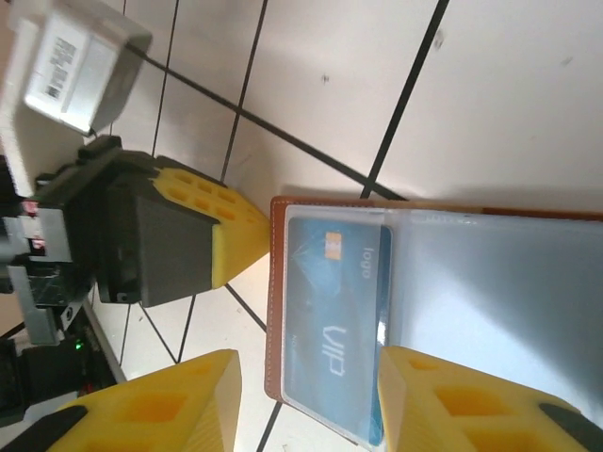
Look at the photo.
### please estimate depth for the spot at (556, 32)
103 millimeters

### Give me the range from the camera to the spot at (23, 422).
386 millimeters

### At what distance from the camera does the spot at (140, 403) appear?
70 millimeters

### The spot at (121, 171) is how far from the camera?
170 millimeters

